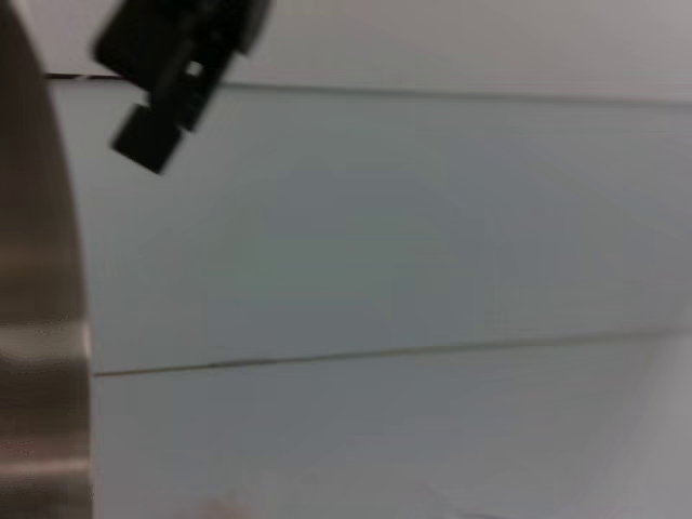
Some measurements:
Input: How far back from the lens is the spot at x=250, y=497? Use a full sentence.
Output: Relative to the camera, the spot at x=250, y=497 sits at a depth of 47 centimeters.
Input: Are the camera and the spot at x=164, y=186 less than 30 centimeters apart?
Output: no
Input: Give me the range from the camera to the spot at x=105, y=313. Use a full sentence.
Output: From the lens, the spot at x=105, y=313 is about 55 centimeters away.
Input: From the camera's point of view, which is nearer: the spot at x=415, y=23 or the spot at x=568, y=363? Use a full sentence.
Output: From the camera's viewpoint, the closer of the spot at x=415, y=23 and the spot at x=568, y=363 is the spot at x=568, y=363.
Input: I'd like the distance from the camera to the spot at x=385, y=367. Use a full sentence.
Output: The estimated depth of the spot at x=385, y=367 from the camera is 57 centimeters.
Input: What's the range from the camera to the spot at x=504, y=446? Use a full sentence.
Output: The spot at x=504, y=446 lies at roughly 54 centimeters from the camera.
